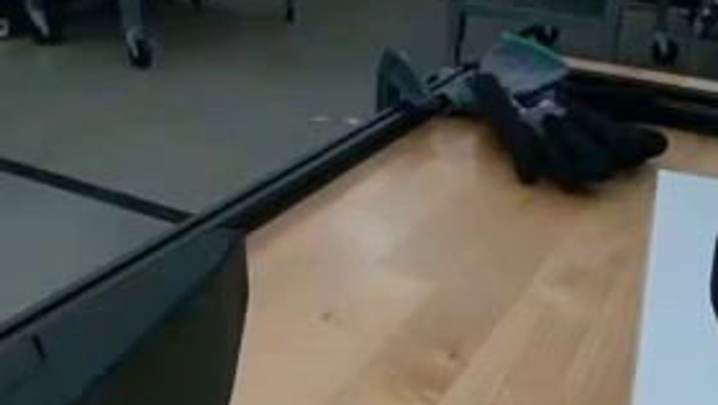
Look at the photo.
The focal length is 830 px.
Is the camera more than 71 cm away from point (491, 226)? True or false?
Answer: False
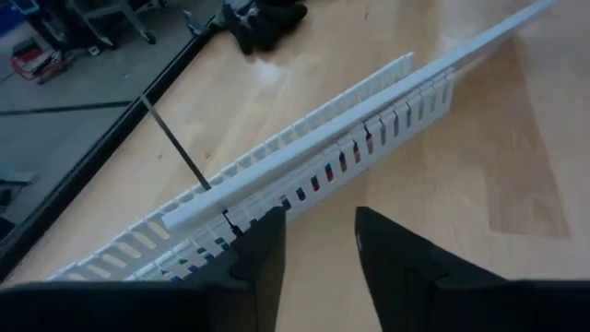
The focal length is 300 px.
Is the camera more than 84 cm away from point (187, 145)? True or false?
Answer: False
